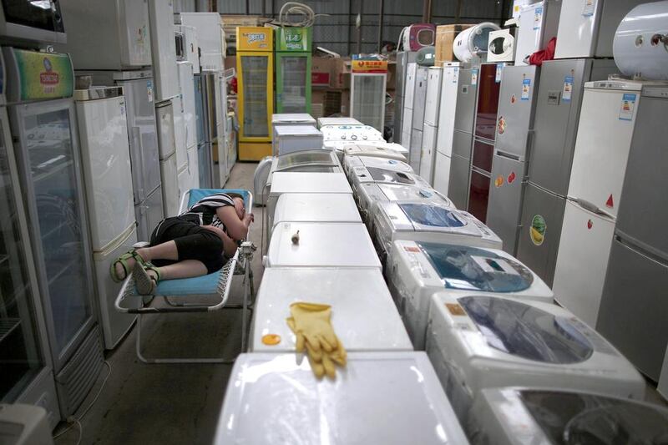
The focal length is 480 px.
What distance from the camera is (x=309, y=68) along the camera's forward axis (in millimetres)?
8547

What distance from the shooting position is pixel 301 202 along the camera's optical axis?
9.60 ft

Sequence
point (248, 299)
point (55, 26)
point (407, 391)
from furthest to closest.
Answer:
1. point (248, 299)
2. point (55, 26)
3. point (407, 391)

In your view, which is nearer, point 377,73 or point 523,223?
point 523,223

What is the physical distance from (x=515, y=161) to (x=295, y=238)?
9.04ft

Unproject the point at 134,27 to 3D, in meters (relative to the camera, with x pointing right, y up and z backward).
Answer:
(-1.38, 1.35, -3.35)

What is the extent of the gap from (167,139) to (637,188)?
136 inches

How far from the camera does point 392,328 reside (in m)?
1.63

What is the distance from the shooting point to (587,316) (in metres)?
3.30

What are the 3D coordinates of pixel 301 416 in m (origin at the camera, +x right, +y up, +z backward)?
(-0.08, -0.50, -1.25)

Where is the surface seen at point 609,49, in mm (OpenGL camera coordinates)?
(1901, 1191, -3340)

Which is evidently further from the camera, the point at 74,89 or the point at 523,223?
the point at 523,223

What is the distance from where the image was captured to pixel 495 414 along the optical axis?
125cm

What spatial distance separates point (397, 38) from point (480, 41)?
32.5 feet

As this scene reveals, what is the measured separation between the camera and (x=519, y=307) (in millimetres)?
1749

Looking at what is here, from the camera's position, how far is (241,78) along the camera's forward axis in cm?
852

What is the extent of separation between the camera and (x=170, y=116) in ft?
13.8

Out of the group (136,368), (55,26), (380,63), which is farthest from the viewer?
(380,63)

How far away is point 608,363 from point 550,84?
9.56ft

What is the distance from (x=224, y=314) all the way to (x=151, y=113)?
1.63m

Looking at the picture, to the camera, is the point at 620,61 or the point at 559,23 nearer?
the point at 620,61

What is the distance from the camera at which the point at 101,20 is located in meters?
3.15

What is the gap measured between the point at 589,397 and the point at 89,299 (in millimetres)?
2546
